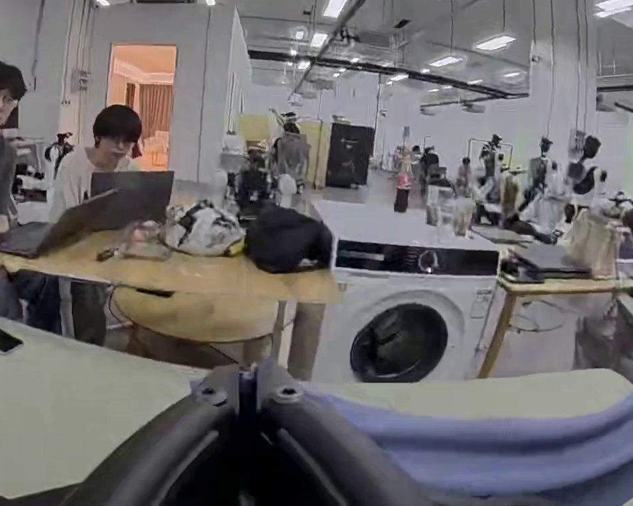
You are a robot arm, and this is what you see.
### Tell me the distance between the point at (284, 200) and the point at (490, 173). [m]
4.922

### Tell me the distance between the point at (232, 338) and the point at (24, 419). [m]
0.778

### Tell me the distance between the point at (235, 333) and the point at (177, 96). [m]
5.036

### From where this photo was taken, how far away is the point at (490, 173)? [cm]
605.4

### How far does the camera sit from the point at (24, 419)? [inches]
20.8

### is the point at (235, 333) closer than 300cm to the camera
yes

